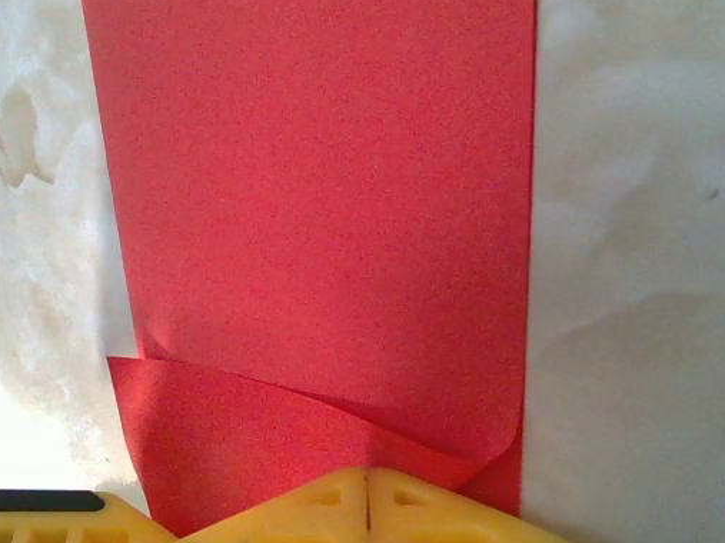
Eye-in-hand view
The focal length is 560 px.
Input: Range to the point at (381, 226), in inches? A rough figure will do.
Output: approximately 3 in
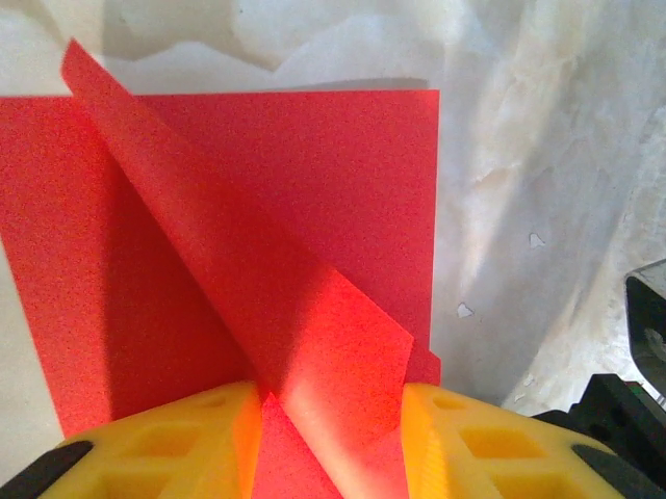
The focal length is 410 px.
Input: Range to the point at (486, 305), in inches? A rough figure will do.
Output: approximately 6 in
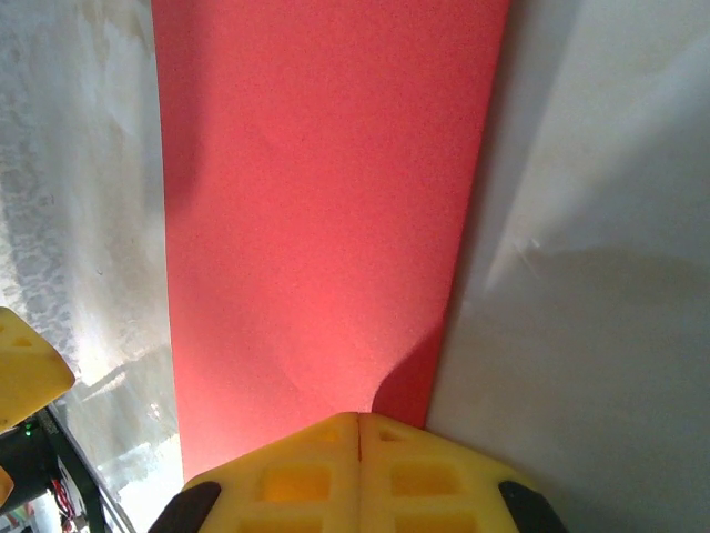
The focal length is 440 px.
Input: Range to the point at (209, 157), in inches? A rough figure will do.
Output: approximately 4 in
